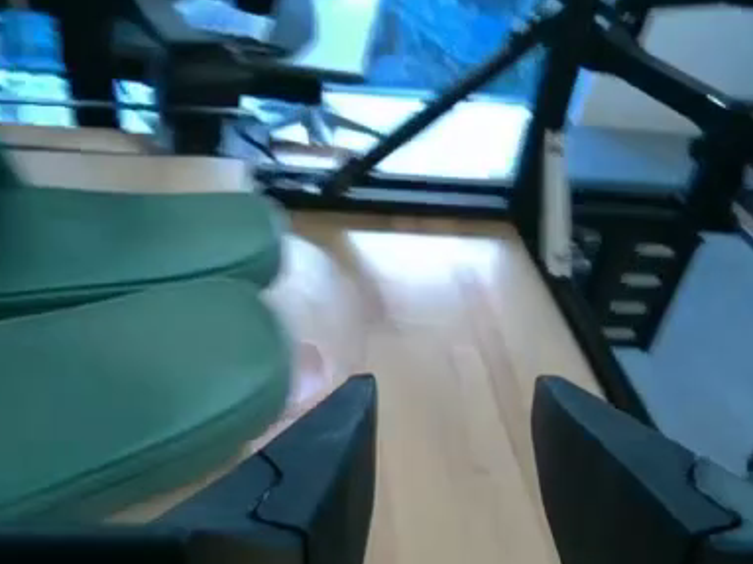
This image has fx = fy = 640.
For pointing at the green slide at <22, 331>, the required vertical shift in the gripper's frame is down.
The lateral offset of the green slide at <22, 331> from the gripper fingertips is 157 mm to the left.
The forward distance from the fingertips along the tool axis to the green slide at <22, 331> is 128 mm.
